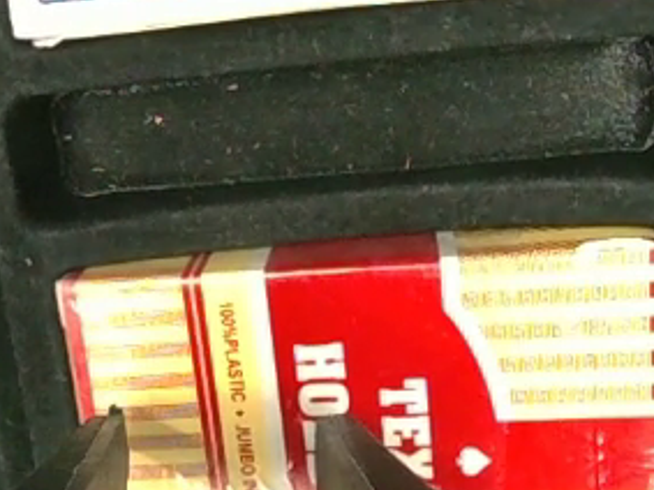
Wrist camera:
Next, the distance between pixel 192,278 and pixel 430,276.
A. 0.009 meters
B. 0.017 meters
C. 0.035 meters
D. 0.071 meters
C. 0.035 meters
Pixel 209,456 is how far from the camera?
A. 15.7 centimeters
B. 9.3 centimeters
A. 15.7 centimeters
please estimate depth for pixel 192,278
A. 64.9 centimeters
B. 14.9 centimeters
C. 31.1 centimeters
B. 14.9 centimeters
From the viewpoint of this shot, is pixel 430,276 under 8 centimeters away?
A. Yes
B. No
B. No
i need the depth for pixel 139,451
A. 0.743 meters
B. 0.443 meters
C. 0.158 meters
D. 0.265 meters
C. 0.158 meters
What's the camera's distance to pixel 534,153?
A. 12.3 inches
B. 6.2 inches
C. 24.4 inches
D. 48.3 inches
B. 6.2 inches
